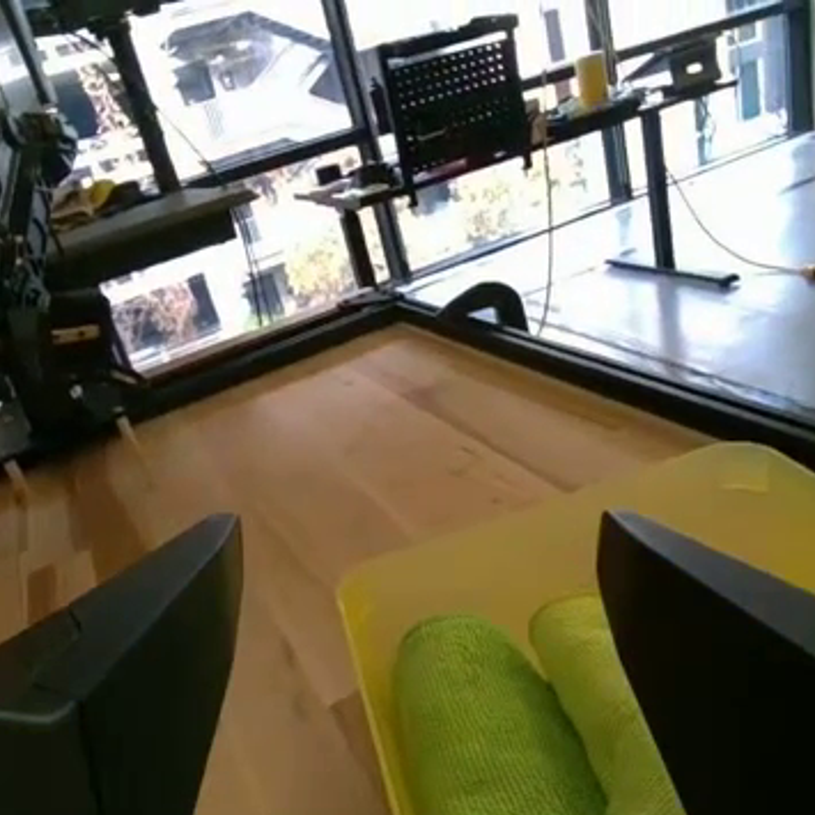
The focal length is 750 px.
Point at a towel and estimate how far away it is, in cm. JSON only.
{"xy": [499, 772], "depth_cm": 23.1}
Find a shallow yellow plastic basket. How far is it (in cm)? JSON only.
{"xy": [728, 494], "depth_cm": 31.5}
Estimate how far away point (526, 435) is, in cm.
49.3
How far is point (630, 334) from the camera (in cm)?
273.6
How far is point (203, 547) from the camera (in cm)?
8.9
